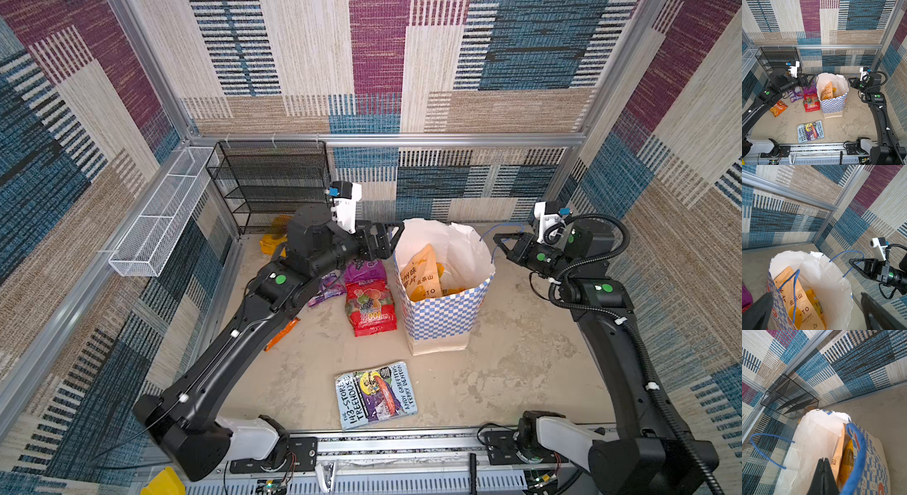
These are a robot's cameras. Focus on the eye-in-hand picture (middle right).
Which way must you shift to be aligned with the pale orange packet seen at (792, 293): left or right?
Options: right | left
left
What forward advance puts the fingertips level with the pale orange packet seen at (792, 293)?
Options: 6.9 cm | 10.3 cm | 4.6 cm | 15.4 cm
15.4 cm
